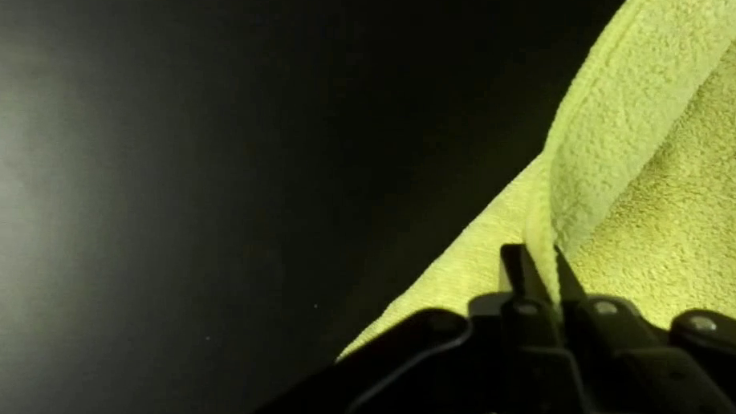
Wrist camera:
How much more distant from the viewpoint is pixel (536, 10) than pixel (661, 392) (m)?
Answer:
Close to 0.163 m.
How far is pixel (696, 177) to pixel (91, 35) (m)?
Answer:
It comes to 0.254 m.
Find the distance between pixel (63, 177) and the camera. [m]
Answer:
That's 0.264 m.
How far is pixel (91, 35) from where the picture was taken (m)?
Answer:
Maybe 0.254 m.
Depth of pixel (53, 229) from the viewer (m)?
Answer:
It's about 0.268 m away.
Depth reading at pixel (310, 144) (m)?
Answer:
I'd estimate 0.263 m.
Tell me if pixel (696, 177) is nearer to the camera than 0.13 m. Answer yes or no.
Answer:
no
